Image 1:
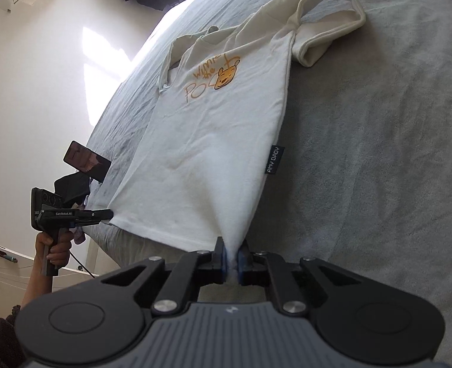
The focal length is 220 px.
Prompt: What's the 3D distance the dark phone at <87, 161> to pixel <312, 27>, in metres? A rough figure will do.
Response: 0.67

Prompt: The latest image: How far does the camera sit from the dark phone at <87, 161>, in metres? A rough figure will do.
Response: 0.58

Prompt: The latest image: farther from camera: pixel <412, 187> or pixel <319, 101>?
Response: pixel <319, 101>

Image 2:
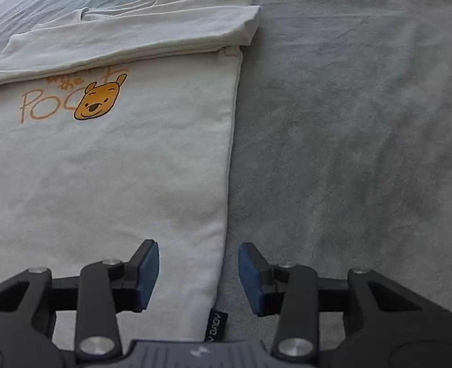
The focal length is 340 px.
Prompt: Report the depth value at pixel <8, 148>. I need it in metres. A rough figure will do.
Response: 0.28

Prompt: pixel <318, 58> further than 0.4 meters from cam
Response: No.

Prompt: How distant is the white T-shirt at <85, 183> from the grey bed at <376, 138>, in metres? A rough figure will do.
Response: 0.21

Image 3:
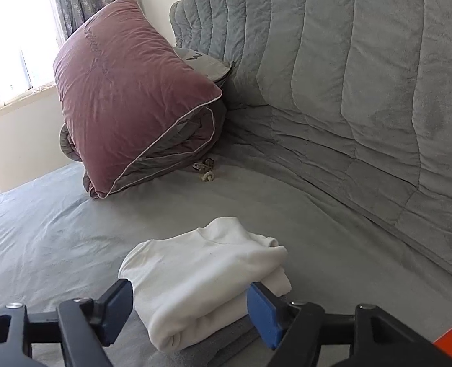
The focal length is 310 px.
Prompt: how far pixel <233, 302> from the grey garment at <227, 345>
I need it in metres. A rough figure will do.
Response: 0.05

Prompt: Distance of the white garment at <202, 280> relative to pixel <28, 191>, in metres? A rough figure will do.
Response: 1.19

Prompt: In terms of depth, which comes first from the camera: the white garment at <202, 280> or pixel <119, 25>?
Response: white garment at <202, 280>

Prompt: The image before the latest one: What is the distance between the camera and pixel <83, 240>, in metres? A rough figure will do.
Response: 0.21

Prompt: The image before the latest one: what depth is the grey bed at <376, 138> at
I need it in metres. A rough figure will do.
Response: 0.21

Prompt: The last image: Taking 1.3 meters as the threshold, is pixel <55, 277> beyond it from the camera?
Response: No.

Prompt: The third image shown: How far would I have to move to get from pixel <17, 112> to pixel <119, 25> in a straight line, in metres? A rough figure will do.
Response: 1.85

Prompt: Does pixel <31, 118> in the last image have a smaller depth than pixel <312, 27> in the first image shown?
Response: No.

